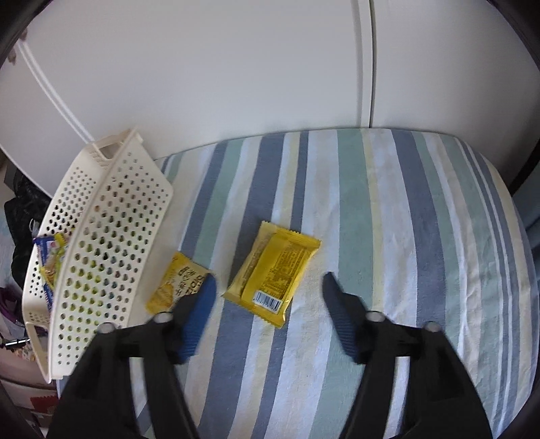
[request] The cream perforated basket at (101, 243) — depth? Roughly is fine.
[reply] 6in
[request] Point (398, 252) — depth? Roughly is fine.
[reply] 6in
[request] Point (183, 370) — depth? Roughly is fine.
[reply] 6in
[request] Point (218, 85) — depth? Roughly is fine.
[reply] 7in
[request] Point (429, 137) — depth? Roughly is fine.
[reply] 8in
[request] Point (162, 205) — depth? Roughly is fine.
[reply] 9in
